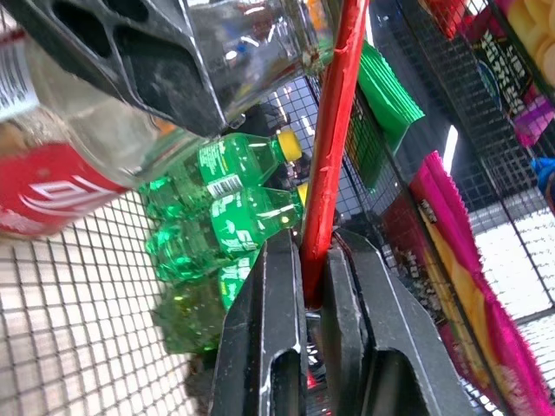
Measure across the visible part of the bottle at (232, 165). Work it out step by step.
Physical span ≈ 16.6 cm
Opposite edges: (147, 206), (295, 135)
Span in pixels = √((295 - 147)² + (206 - 135)²) = 164 px
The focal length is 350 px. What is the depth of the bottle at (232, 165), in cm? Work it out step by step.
Distance from the camera = focal length × physical span / span in pixels = 350 × 16.6 / 164 = 35.4 cm
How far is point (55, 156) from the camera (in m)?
0.11
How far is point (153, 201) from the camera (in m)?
0.35
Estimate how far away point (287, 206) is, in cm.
30.8
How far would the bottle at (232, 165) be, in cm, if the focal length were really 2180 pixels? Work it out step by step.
Distance from the camera = focal length × physical span / span in pixels = 2180 × 16.6 / 164 = 220.7 cm
